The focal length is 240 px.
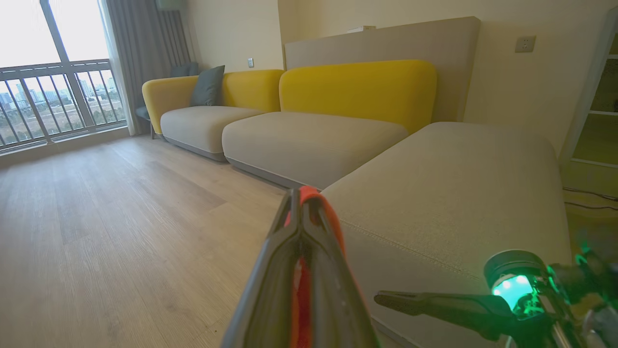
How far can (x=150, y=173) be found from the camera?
1.853 m

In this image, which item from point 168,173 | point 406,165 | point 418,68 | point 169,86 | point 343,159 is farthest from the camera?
point 169,86

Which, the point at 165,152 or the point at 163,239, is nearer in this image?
the point at 163,239

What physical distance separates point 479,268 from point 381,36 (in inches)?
63.71

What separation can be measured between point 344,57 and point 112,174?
2086 mm

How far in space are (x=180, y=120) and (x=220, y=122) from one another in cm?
58.7

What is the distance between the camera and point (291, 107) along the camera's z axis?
2.007 m

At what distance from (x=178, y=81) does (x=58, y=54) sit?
1.499 metres

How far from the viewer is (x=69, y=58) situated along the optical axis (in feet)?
8.757

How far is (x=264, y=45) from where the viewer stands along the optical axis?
2.461 m

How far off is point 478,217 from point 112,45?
152.43 inches

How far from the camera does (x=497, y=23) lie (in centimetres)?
132.3

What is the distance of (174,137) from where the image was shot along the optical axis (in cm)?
234.8

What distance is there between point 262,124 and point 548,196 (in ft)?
4.489

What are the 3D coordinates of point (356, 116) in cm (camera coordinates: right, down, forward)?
(34.0, -34.3, 160.4)

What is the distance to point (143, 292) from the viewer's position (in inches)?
32.80

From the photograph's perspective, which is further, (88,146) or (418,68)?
(88,146)

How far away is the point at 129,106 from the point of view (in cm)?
299.8

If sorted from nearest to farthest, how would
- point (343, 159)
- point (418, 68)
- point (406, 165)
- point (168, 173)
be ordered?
point (406, 165), point (343, 159), point (418, 68), point (168, 173)

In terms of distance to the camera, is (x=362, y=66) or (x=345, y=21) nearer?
(x=362, y=66)

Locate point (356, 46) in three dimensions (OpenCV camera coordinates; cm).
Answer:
(37.3, -90.1, 174.5)

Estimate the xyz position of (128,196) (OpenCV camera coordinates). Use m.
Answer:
(-1.161, 0.191, 1.525)

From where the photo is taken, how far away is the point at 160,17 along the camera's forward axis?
3.051 meters
